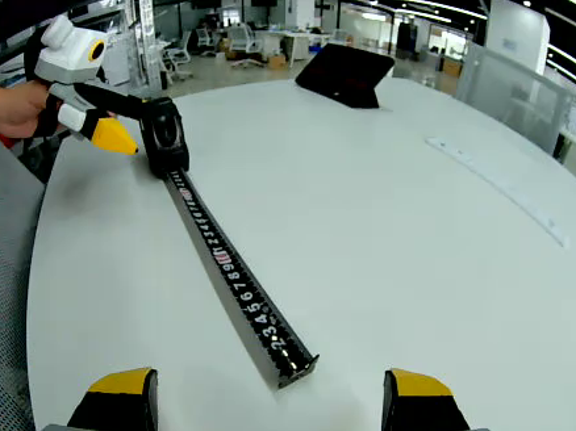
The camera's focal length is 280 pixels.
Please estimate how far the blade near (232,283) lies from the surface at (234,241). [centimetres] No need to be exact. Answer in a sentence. Taking depth into account, the blade near (232,283) and the surface at (234,241) are 5 centimeters apart.
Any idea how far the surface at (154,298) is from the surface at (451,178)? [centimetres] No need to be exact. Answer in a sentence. The distance separating the surface at (154,298) and the surface at (451,178) is roughly 37 centimeters.
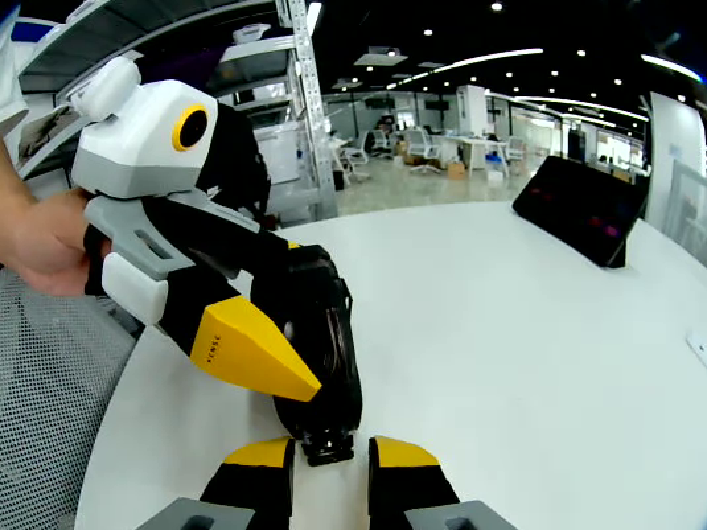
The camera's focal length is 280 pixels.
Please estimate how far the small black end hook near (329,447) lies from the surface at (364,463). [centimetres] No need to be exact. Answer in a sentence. Taking depth into account, the small black end hook near (329,447) and the surface at (364,463) are 3 centimeters apart.
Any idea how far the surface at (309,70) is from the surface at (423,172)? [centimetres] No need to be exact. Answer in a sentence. The distance separating the surface at (309,70) and the surface at (423,172) is roughly 370 centimeters.
